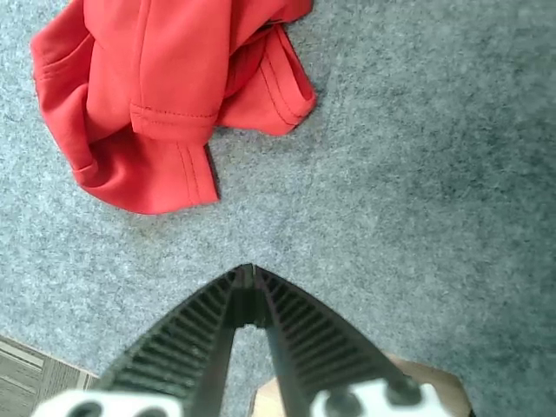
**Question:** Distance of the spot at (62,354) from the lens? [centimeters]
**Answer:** ~28.9 centimeters

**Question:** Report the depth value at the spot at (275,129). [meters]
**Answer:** ~0.230 meters

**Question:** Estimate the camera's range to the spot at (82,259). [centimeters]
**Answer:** ~28.1 centimeters

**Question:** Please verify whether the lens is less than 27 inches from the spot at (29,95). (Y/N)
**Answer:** Y

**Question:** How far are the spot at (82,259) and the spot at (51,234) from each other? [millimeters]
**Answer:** ~30 millimeters

